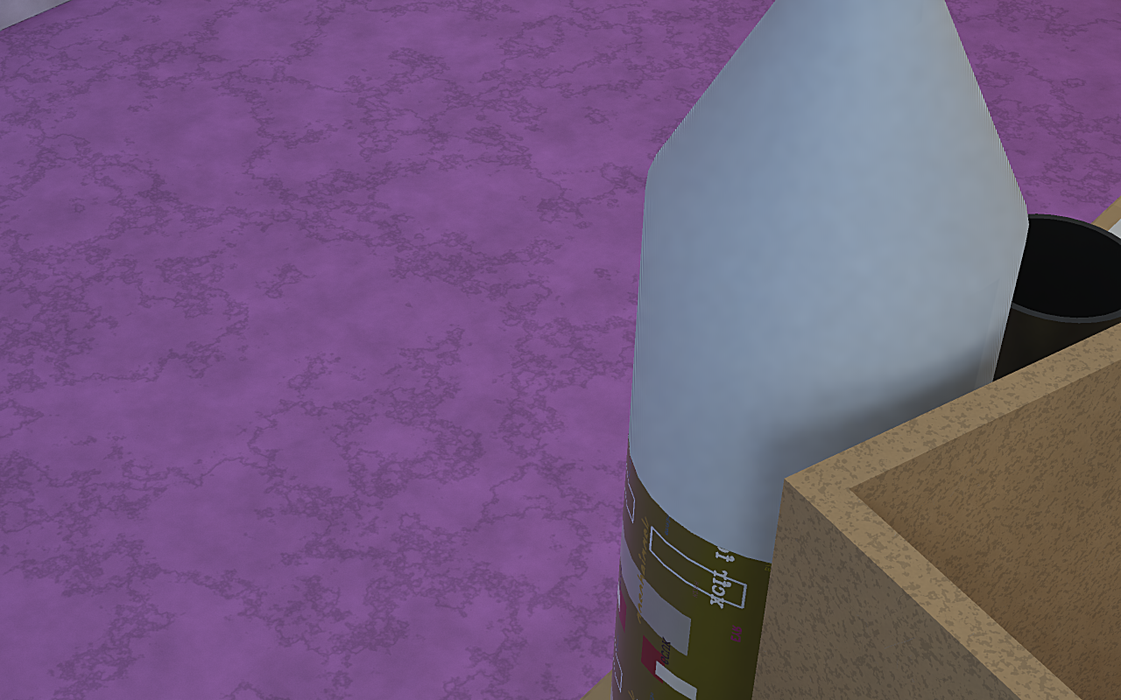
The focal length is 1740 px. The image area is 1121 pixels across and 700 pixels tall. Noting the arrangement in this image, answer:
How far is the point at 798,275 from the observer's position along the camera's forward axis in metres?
0.369

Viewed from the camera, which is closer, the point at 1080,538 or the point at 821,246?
the point at 821,246

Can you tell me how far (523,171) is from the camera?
206.0 centimetres

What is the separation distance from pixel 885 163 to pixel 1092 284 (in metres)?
0.330

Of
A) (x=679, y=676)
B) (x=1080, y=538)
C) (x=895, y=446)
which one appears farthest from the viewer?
(x=679, y=676)

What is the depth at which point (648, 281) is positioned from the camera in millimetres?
405

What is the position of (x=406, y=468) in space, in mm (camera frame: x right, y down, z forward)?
(-146, 113, 1658)

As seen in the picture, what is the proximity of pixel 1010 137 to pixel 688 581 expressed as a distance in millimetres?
1815

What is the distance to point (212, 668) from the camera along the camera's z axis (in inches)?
57.56

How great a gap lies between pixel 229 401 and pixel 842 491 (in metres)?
1.435

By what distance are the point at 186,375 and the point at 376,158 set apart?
436 millimetres

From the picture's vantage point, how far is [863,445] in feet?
1.165

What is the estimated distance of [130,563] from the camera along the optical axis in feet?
5.097

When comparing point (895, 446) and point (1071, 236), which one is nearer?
point (895, 446)

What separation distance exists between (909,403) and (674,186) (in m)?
0.071

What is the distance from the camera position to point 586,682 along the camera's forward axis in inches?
57.54

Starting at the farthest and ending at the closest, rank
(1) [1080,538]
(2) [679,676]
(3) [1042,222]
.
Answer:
(3) [1042,222] > (2) [679,676] > (1) [1080,538]

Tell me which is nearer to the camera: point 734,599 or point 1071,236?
point 734,599

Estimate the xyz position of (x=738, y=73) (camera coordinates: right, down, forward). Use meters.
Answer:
(0.039, -0.060, 0.378)

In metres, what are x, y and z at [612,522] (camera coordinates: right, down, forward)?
(0.048, 0.160, 1.609)

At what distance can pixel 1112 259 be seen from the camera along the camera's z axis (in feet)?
2.142

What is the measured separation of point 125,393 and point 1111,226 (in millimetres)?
1158

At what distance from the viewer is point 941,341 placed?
379 mm
